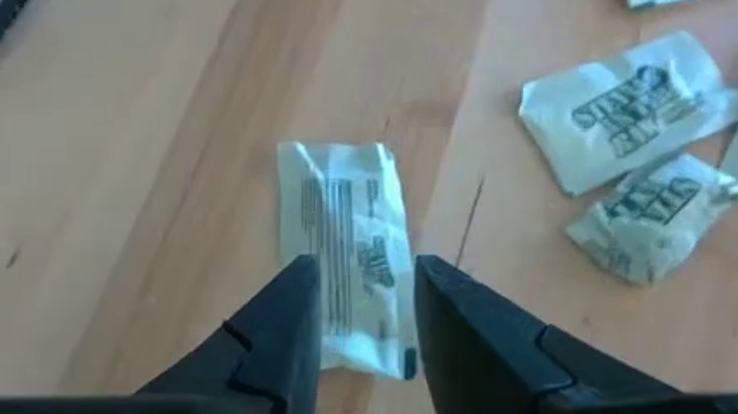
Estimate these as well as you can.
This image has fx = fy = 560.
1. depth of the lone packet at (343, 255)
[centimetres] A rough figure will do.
It's about 14 cm away.
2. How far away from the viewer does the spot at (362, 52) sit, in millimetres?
Depth: 168 mm.
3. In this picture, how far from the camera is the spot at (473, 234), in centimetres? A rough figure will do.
Close to 15 cm.
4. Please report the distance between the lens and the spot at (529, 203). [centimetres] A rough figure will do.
Around 15 cm.
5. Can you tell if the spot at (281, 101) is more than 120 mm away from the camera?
Yes.
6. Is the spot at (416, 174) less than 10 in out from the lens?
Yes.
